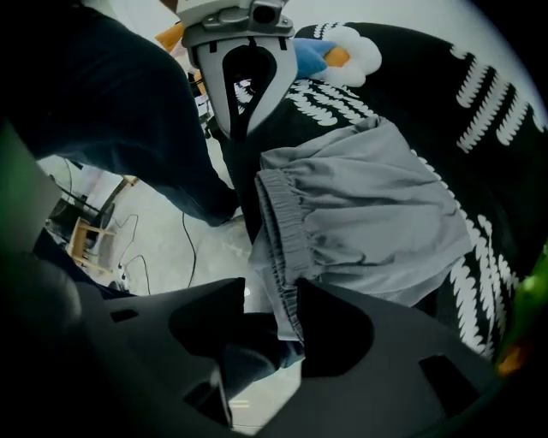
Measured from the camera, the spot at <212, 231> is 571 mm away.
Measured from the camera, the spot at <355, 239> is 97 mm away.
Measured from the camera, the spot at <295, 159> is 159 mm away.
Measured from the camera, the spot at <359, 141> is 131 mm away.
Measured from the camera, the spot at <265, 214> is 127 mm away.
